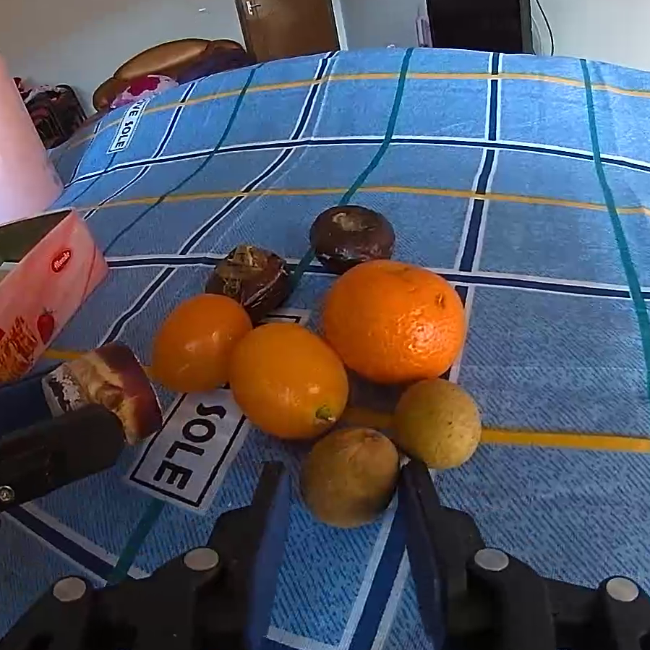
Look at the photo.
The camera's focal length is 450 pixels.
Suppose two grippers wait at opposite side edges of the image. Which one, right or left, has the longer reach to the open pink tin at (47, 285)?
right
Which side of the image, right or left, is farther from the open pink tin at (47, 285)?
right
